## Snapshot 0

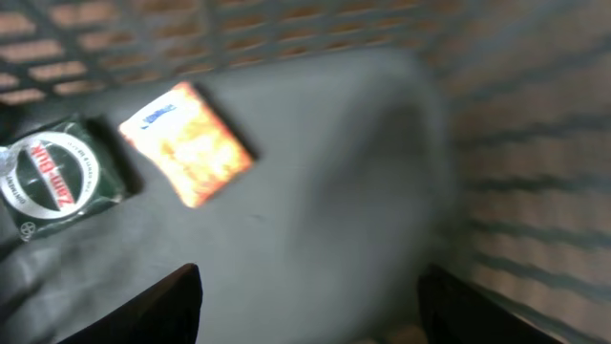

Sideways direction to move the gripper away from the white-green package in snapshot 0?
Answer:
right
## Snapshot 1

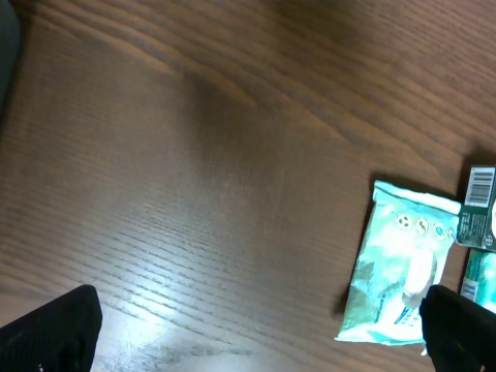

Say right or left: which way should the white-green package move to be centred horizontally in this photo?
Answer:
left
